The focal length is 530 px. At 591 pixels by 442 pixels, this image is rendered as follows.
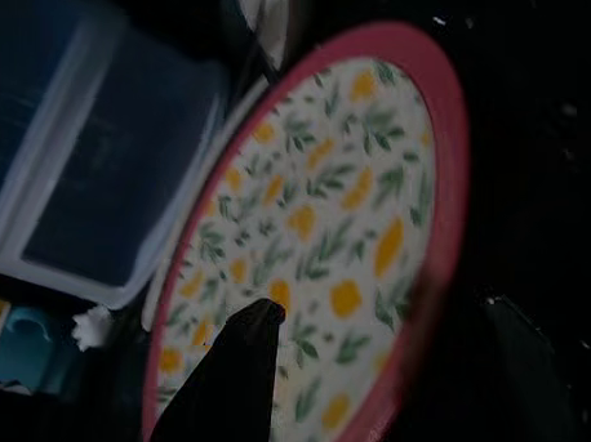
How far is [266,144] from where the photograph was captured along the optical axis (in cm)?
29.5

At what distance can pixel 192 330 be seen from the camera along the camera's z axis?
0.288 meters

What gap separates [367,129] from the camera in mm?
218

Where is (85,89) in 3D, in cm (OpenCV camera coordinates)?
(-13.9, -8.7, 36.2)

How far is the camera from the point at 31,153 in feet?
1.171

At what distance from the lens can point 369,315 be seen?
6.69 inches

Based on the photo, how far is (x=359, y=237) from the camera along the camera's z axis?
7.74 inches

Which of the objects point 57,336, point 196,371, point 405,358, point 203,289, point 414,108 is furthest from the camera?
point 57,336

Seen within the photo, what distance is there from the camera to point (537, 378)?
7.4 cm

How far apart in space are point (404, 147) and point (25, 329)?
49.8 cm

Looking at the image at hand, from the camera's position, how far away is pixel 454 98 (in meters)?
0.161

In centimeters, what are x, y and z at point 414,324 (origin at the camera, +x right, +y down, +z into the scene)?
(3.4, 2.9, 14.5)

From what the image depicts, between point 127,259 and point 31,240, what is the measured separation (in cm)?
7.3

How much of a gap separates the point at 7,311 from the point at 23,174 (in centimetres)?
26.9

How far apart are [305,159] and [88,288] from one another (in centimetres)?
24.7

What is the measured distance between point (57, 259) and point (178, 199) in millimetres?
102

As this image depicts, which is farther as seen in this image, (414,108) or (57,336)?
(57,336)

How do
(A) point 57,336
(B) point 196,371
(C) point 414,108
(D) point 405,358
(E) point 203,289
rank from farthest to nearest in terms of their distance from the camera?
1. (A) point 57,336
2. (E) point 203,289
3. (C) point 414,108
4. (D) point 405,358
5. (B) point 196,371

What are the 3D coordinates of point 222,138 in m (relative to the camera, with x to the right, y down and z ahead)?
(-0.050, -0.057, 0.370)

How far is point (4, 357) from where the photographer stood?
539mm

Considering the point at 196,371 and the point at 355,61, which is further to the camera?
the point at 355,61

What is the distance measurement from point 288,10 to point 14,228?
9.28 inches

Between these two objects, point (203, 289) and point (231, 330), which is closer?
point (231, 330)
